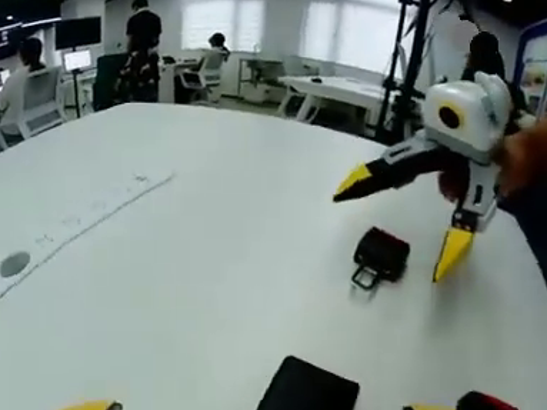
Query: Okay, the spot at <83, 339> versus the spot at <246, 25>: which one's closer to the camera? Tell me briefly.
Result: The spot at <83, 339>, by the look of it.
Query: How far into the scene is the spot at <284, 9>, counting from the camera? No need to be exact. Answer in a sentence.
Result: It's about 357 centimetres away.
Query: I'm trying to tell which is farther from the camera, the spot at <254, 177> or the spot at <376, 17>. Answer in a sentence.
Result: It's the spot at <376, 17>.
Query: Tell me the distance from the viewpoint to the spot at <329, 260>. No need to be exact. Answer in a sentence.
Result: I'd estimate 29 centimetres.
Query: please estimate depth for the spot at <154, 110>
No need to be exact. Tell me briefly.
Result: 83 centimetres, roughly.
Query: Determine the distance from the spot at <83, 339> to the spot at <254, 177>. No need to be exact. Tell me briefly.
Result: Roughly 31 centimetres.
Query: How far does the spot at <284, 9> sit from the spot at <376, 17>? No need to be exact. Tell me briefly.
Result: About 121 centimetres apart.
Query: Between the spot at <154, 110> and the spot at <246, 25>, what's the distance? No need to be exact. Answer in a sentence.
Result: I'd say 382 centimetres.
